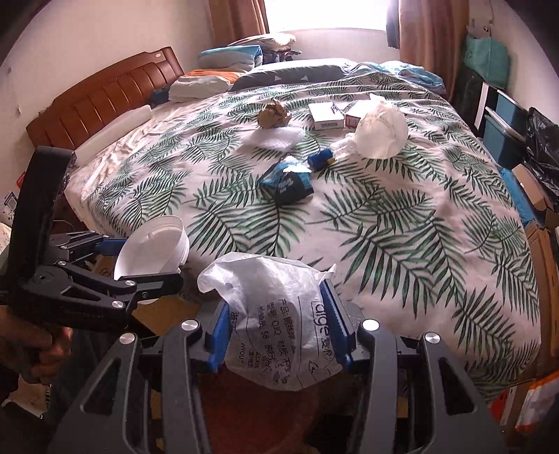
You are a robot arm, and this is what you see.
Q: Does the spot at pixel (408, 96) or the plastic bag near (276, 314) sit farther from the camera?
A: spot at pixel (408, 96)
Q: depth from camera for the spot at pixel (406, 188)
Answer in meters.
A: 0.265
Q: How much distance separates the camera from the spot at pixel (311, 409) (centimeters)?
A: 30.1
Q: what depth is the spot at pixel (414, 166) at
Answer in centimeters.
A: 29.7
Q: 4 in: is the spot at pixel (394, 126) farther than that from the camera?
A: yes
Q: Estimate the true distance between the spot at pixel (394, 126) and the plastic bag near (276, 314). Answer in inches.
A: 13.3
